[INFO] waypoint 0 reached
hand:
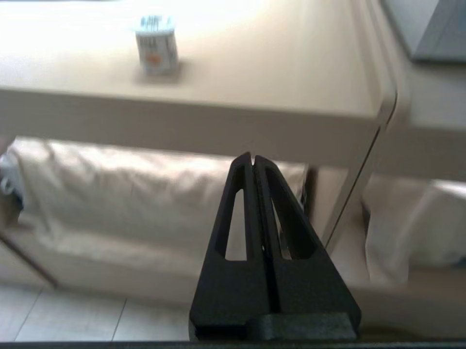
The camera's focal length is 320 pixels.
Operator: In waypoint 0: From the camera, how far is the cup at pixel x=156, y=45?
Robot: 39.7 centimetres
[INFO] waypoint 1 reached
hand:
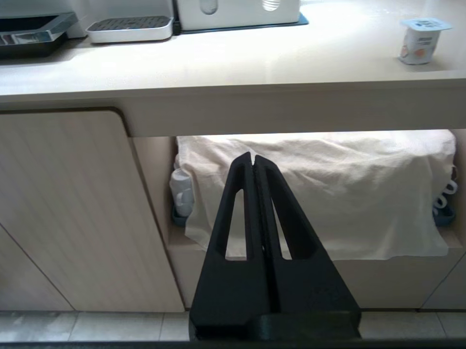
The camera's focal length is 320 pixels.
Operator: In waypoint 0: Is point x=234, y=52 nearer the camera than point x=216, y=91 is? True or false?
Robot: false
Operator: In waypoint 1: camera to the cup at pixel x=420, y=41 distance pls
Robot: 53.5 centimetres
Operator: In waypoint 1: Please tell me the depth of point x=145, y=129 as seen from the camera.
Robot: 60.0 centimetres
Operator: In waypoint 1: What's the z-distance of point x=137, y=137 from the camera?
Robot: 64.3 centimetres
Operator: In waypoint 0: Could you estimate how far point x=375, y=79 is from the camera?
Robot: 37.7 centimetres
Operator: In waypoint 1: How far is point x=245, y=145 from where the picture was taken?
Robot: 87.7 centimetres
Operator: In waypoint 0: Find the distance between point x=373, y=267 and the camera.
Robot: 75.8 centimetres
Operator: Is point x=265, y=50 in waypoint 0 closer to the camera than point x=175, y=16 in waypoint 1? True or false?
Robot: true
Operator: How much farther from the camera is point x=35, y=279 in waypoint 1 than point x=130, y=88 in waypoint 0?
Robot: 58.2 centimetres
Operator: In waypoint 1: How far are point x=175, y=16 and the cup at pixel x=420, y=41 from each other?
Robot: 51.9 centimetres
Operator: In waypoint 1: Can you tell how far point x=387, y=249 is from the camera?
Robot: 85.4 centimetres
